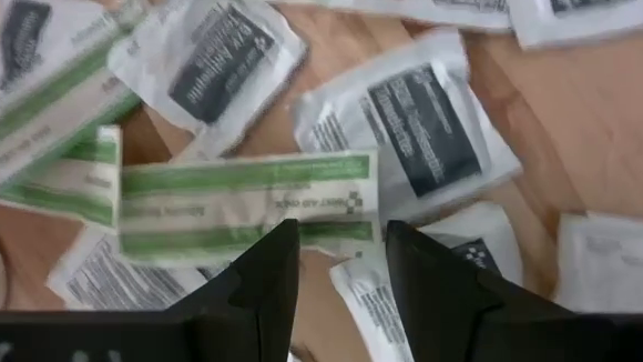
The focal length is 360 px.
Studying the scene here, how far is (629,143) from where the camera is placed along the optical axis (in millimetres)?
96

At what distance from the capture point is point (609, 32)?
0.312 feet

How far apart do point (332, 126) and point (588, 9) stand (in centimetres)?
7.6

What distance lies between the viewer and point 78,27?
131 millimetres

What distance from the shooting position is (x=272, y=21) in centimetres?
11.5

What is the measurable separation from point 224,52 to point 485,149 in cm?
8.7

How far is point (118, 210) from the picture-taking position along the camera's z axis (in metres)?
0.124

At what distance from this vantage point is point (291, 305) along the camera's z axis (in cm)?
8.5

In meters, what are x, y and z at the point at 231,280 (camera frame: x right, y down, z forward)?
(-0.017, 0.019, 0.067)

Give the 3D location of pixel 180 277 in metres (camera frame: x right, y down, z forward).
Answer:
(-0.048, 0.032, 0.120)

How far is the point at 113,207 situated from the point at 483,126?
0.123 m

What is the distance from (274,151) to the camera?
117mm

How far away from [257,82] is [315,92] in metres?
0.020

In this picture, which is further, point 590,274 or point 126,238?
point 126,238

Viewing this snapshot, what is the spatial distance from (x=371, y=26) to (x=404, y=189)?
0.165ft

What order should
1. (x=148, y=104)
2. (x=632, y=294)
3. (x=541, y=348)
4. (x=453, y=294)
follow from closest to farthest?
(x=541, y=348)
(x=453, y=294)
(x=632, y=294)
(x=148, y=104)

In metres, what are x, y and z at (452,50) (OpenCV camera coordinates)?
(0.038, -0.038, 0.103)

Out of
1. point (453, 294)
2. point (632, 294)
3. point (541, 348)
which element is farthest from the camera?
point (632, 294)

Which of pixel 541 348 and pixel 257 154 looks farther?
pixel 257 154

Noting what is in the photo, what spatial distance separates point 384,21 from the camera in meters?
0.108

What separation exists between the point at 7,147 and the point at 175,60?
7.2 cm

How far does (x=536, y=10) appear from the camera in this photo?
0.322ft

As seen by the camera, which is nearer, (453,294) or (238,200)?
(453,294)
